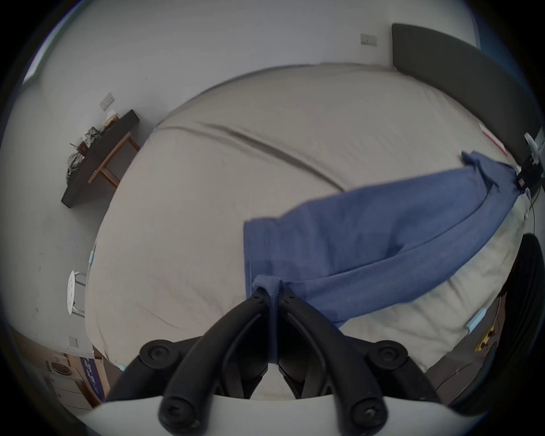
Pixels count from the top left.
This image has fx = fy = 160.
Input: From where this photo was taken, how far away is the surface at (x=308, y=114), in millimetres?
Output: The depth is 353 mm.
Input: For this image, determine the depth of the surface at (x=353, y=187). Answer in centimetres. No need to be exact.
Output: The surface at (x=353, y=187) sits about 21 cm away.
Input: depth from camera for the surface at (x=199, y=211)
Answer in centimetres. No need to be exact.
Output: Depth: 26 cm.
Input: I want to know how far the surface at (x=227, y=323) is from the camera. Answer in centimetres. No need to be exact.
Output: About 7 cm from the camera.
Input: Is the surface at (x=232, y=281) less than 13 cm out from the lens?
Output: no
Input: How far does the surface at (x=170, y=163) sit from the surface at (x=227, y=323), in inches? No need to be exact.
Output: approx 19 in
